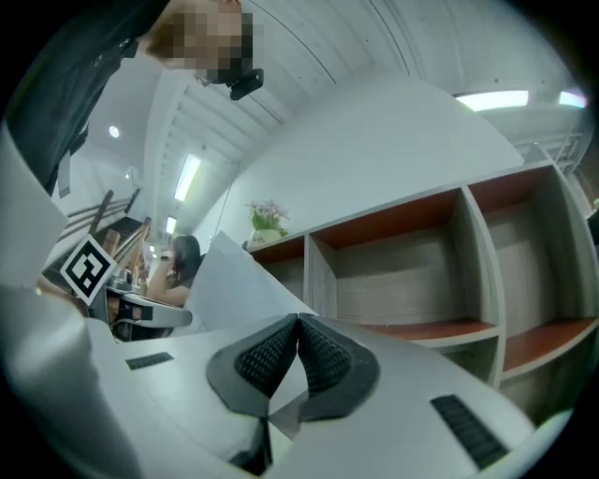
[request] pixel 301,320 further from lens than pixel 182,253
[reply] No.
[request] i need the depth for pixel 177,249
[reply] Roughly 26.1 inches.
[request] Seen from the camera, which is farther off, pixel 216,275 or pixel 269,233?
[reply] Pixel 269,233.
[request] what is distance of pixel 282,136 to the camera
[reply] Roughly 43.7 inches.
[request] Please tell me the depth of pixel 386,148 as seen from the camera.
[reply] Roughly 15.4 inches.
